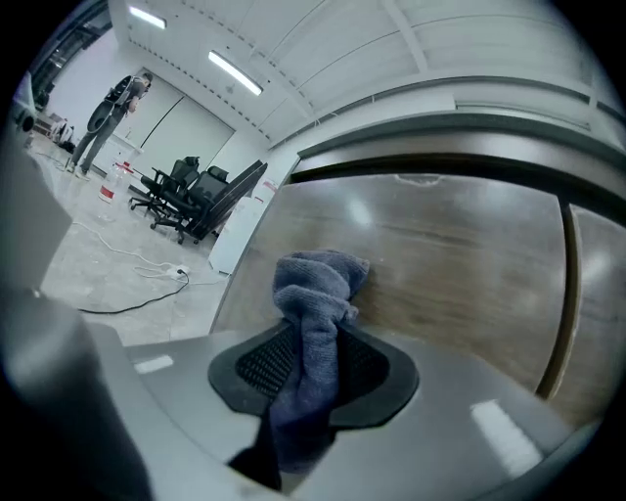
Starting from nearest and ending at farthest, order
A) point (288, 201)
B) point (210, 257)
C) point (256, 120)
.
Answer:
point (288, 201) → point (210, 257) → point (256, 120)

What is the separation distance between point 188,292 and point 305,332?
104.3 cm

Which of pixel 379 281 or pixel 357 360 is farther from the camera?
pixel 379 281

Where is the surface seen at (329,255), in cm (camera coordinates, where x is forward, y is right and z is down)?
(10.4, 0.8, 0.5)

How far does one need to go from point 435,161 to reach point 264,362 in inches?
7.86

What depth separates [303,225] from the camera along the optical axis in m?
0.17

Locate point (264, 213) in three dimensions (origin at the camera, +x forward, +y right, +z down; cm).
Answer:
(26.6, -10.1, -6.8)

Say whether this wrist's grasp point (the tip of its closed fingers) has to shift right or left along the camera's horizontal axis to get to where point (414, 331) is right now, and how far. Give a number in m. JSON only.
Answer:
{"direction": "right", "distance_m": 0.063}

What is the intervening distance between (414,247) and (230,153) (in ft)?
12.77

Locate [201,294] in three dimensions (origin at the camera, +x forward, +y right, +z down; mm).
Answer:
(800, -768, 297)

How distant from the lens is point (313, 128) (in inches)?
80.16

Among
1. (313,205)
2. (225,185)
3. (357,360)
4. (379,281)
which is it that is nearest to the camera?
(357,360)

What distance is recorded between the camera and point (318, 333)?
83mm

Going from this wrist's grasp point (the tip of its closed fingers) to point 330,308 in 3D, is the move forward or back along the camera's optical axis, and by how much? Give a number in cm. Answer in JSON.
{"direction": "back", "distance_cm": 2.0}

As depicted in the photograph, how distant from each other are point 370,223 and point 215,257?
1.60 metres

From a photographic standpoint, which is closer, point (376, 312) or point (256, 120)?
point (376, 312)

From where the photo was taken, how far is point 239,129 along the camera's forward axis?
256.9cm

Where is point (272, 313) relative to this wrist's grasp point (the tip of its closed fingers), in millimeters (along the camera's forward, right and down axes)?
(44, -43, 18)

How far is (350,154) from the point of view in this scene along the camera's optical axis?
0.17m

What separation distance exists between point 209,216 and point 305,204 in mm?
2394

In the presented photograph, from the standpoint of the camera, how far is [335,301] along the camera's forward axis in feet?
0.29

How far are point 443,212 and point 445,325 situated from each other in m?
0.07

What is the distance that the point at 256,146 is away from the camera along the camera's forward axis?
2.94 metres

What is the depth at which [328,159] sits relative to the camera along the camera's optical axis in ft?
0.68

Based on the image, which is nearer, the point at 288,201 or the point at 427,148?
the point at 427,148

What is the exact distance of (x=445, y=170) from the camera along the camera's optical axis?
0.313 ft

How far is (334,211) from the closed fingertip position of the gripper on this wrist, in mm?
106
